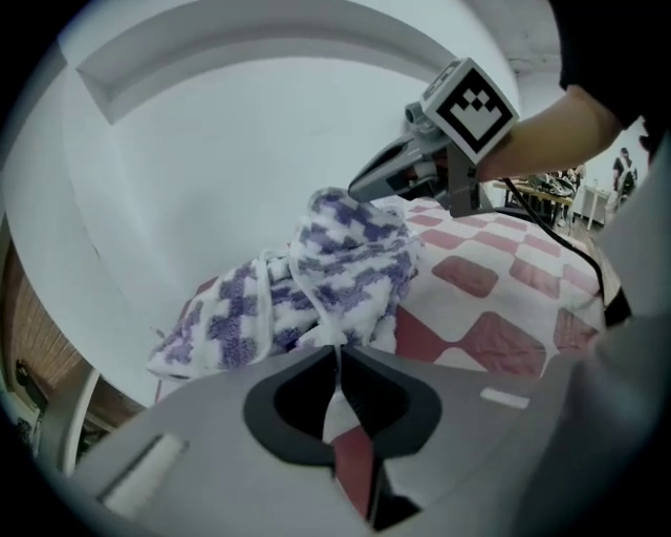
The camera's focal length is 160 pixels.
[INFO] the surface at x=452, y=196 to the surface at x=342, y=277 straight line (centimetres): 15.0
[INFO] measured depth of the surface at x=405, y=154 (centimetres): 13.0
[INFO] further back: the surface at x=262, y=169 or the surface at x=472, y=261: surface at x=262, y=169
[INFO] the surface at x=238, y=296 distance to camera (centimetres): 14.8
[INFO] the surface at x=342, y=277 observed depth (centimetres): 16.0
